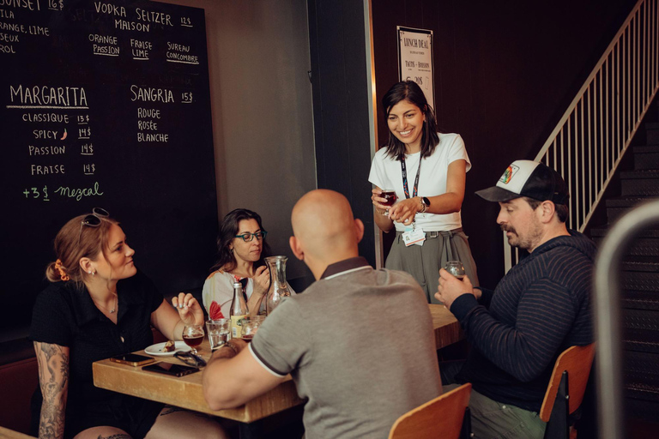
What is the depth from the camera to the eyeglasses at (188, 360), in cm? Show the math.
Opposite edges: (175, 353), (206, 365)
True span parallel to the image plane ≈ 11.2 cm
Apparent span = √((206 - 175)² + (365 - 353)²) = 33 px
Focal length ≈ 630 px
Distance = focal length · true span / apparent span = 630 · 11.2 / 33 = 213.8 cm
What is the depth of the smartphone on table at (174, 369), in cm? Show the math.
Opposite edges: (142, 367), (199, 371)
True span parallel to the image plane ≈ 18.5 cm
Apparent span = √((199 - 142)² + (371 - 367)²) = 57 px
Distance = focal length · true span / apparent span = 630 · 18.5 / 57 = 204.5 cm
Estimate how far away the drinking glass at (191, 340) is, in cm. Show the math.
Opposite edges: (194, 324), (194, 353)
True span parallel to the image plane ≈ 10.1 cm
Apparent span = 353 - 324 = 29 px
Distance = focal length · true span / apparent span = 630 · 10.1 / 29 = 219.4 cm
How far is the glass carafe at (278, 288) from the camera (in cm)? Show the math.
Opposite edges: (268, 257), (268, 314)
True span parallel to the image plane ≈ 22.1 cm
Apparent span = 314 - 257 = 57 px
Distance = focal length · true span / apparent span = 630 · 22.1 / 57 = 244.3 cm
